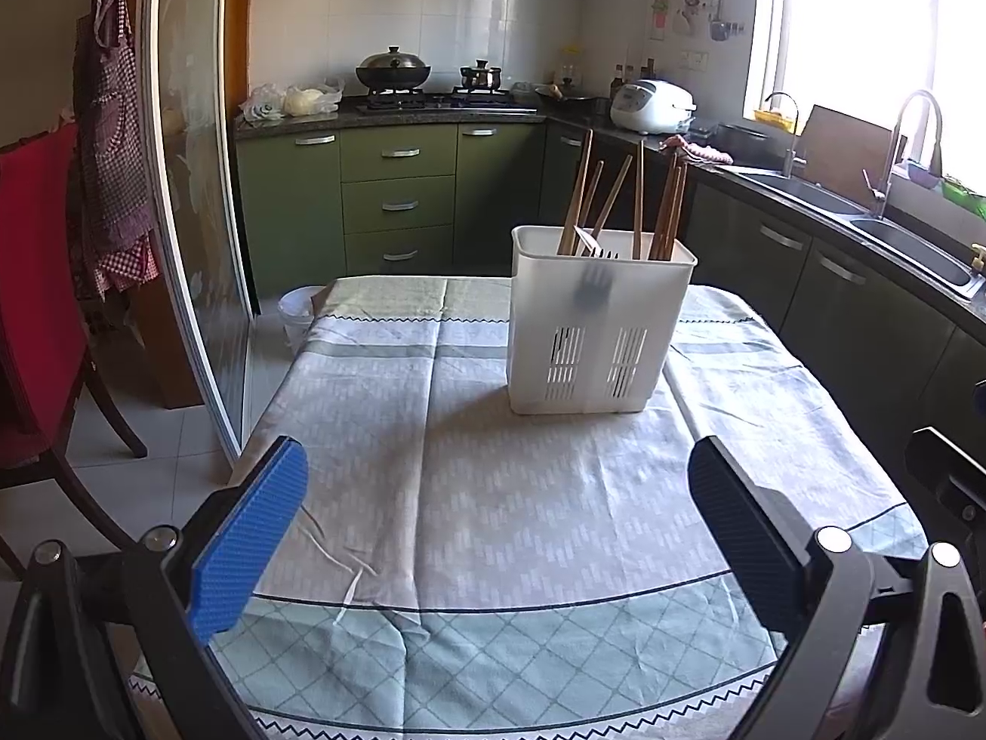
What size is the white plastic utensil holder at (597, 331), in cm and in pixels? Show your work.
Real size ≈ 16.3 cm
Opposite edges: (597, 412), (605, 231)
Size in pixels = √((605 − 597)² + (412 − 231)²) = 181 px
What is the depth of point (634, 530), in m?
0.308
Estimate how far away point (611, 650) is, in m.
0.225
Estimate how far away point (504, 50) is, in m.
2.143
